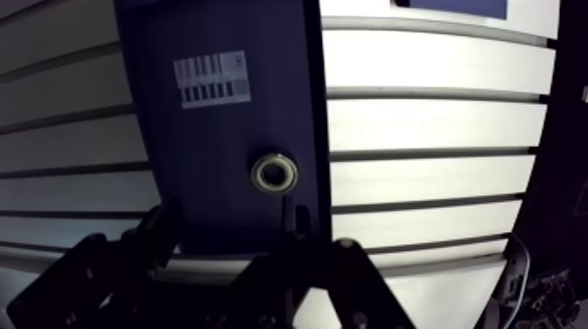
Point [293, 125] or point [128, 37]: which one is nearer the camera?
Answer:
I'd say point [128, 37].
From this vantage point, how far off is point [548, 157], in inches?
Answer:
I'd say 51.9 inches.
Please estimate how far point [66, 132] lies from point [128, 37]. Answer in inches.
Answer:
About 4.6 inches.
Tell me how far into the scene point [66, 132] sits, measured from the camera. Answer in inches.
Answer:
The camera is 9.6 inches from point [66, 132].
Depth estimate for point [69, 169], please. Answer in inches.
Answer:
It's roughly 10.3 inches from the lens.
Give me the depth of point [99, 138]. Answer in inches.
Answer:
It's about 9.7 inches away.
